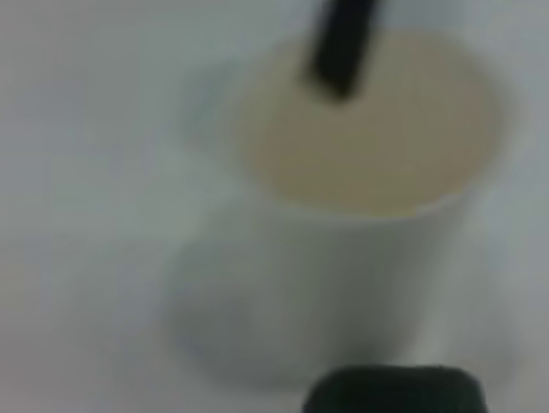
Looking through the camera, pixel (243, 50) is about 0.364m away.
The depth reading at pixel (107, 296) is 0.280m.
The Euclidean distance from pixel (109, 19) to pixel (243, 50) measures 0.064m.
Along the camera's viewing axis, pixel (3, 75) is 0.359m out.
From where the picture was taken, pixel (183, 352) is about 0.264m away.
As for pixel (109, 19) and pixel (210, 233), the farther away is pixel (109, 19).
